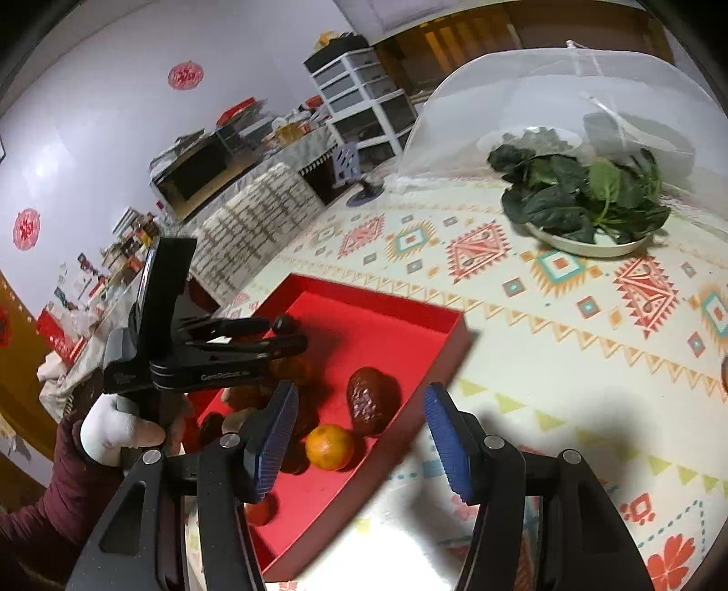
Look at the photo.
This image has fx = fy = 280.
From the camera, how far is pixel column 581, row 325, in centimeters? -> approx. 16.1 cm
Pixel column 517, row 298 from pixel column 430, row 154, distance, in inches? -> approx. 12.7 in
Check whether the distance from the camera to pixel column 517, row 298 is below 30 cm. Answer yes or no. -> yes
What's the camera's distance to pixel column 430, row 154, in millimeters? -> approx. 403 mm
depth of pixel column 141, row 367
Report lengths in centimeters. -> approx. 14.1 cm
